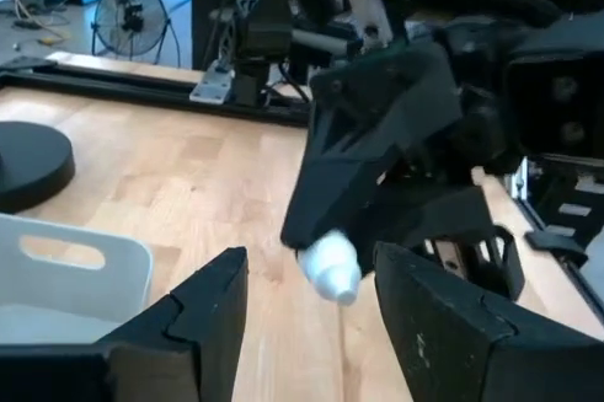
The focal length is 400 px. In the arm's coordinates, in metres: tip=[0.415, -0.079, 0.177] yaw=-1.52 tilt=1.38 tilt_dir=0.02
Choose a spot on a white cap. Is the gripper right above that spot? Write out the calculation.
White cap: pixel (327, 264)
Where the gripper would land: below the picture
Gap right in the picture ~ 0.009 m
Gap up in the picture ~ 0.010 m
Picture right, in the arm's axes = (cos(yaw), sin(yaw)) = (cos(-1.52), sin(-1.52)) = (0.051, -0.999)
Picture up, in the arm's axes = (-sin(yaw), cos(yaw)) = (0.999, 0.051)
Move = gap right * picture right + gap up * picture up = 0.009 * (0.051, -0.999) + 0.010 * (0.999, 0.051) = (0.010, -0.008) m
Target = tip + move = (0.415, -0.079) + (0.010, -0.008) = (0.425, -0.087) m
Length of the move = sqrt(0.010**2 + (-0.008)**2) = 0.013 m
Lined up (within 0.02 m)? 0.013 < 0.02, so yes
